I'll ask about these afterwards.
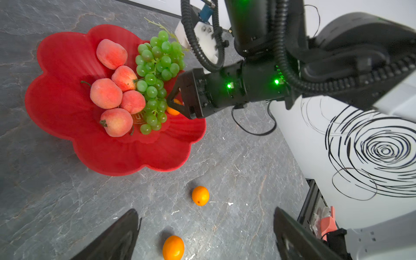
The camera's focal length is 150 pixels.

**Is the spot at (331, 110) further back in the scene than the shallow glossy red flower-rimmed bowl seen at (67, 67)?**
yes

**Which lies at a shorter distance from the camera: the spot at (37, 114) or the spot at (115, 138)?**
the spot at (37, 114)

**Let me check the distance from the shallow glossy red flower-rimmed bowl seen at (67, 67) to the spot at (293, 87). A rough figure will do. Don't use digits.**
thirty centimetres

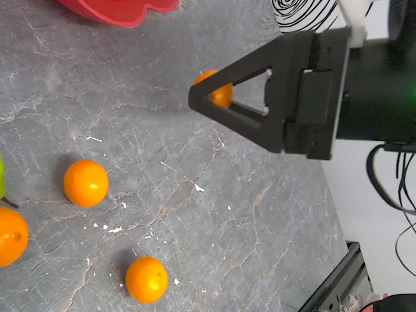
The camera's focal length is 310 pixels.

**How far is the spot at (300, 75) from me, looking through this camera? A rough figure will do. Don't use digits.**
twenty centimetres

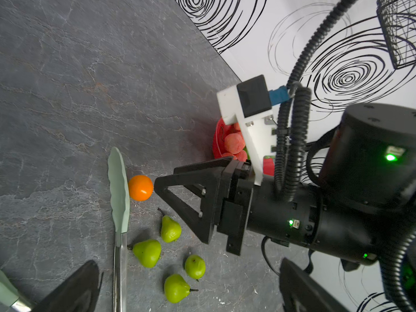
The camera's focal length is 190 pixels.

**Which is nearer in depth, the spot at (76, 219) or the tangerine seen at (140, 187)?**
the spot at (76, 219)

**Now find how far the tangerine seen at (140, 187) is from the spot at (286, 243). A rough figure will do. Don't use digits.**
seventeen centimetres

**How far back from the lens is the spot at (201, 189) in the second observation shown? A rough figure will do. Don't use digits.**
thirty-four centimetres

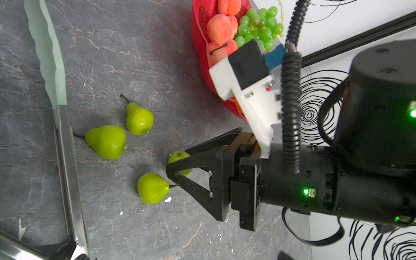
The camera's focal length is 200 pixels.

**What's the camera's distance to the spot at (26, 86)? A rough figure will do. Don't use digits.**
fifteen centimetres

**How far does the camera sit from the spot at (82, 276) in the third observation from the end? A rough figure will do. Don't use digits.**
twenty centimetres

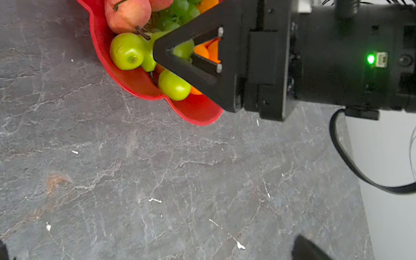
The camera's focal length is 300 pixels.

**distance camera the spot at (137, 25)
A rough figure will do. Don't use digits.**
twenty-six centimetres

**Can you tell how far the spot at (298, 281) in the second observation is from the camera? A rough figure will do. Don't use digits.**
forty-six centimetres

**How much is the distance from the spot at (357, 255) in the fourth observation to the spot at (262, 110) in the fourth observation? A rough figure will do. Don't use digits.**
seventy-three centimetres

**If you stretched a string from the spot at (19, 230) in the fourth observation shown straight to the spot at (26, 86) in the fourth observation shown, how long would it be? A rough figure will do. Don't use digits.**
eleven centimetres

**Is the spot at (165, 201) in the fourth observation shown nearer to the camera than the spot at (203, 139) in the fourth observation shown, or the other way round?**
the spot at (165, 201) in the fourth observation shown

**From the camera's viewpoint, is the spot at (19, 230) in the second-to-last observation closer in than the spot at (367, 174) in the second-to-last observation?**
yes

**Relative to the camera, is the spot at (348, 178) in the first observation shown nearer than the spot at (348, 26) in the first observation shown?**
no

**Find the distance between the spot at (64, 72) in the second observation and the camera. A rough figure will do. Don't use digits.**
twenty-four centimetres

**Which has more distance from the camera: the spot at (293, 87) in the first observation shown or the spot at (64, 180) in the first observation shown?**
the spot at (64, 180) in the first observation shown

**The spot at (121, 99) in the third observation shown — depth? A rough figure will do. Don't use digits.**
twenty-seven centimetres

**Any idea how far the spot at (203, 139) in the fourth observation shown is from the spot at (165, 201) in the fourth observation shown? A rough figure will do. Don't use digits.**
twelve centimetres

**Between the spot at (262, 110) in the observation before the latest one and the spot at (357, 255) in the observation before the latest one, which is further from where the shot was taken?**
the spot at (357, 255) in the observation before the latest one

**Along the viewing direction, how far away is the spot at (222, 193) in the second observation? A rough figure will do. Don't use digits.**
thirty-seven centimetres

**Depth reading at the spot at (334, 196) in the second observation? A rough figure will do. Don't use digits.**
seventy-three centimetres

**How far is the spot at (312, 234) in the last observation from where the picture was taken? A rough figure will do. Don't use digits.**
fifty-two centimetres

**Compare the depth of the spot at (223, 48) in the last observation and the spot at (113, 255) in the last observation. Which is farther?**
the spot at (113, 255) in the last observation

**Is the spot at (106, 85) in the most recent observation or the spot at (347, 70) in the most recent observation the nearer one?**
the spot at (347, 70) in the most recent observation

